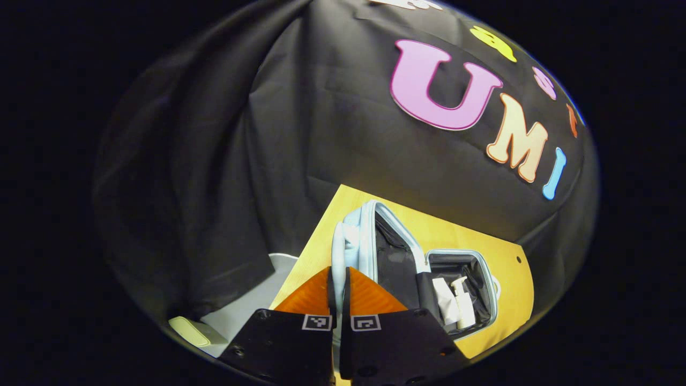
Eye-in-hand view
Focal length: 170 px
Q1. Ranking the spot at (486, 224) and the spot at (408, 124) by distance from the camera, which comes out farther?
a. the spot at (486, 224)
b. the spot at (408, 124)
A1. a

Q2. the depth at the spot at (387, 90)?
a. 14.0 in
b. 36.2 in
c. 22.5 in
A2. a

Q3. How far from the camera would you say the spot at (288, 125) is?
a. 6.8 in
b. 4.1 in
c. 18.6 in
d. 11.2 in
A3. c

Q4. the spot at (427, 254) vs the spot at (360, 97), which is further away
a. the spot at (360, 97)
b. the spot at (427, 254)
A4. a

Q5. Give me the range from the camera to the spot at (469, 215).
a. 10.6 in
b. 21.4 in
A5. b

